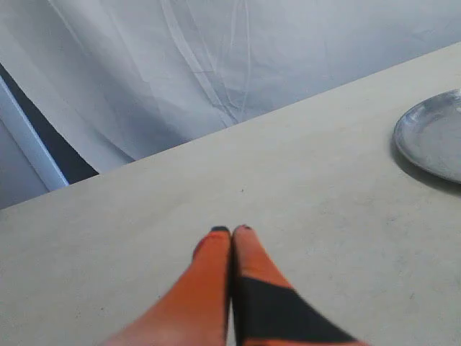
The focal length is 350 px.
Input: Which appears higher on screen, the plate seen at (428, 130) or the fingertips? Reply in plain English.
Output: The plate seen at (428, 130) is higher in the shot.
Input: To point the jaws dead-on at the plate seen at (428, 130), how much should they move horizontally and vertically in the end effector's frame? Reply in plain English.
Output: Move 26.2 centimeters right and 6.1 centimeters down.
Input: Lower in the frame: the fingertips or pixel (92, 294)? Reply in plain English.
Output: Pixel (92, 294) is lower in the frame.
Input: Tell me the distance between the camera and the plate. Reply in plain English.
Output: Approximately 47.5 centimeters.
